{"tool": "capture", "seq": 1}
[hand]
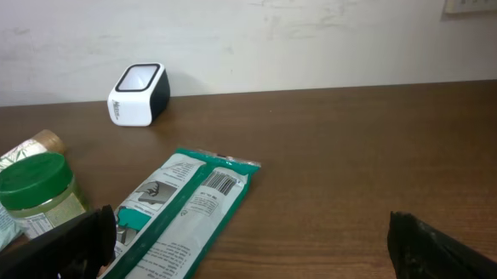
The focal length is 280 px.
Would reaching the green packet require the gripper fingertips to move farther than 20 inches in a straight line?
no

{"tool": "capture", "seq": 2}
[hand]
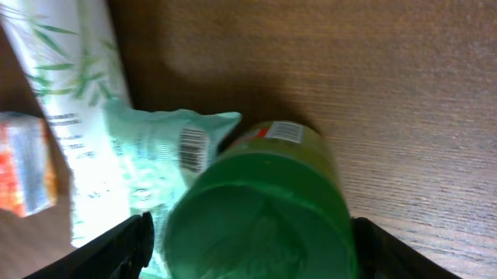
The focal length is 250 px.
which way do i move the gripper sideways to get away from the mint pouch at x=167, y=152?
right

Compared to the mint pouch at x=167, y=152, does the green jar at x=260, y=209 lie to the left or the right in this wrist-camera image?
right

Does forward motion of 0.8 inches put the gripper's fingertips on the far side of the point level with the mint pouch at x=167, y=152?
no

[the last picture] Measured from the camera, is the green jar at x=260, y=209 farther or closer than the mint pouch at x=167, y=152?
closer

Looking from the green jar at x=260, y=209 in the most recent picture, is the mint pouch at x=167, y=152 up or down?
up

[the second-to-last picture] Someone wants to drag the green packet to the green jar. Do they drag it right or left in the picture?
left

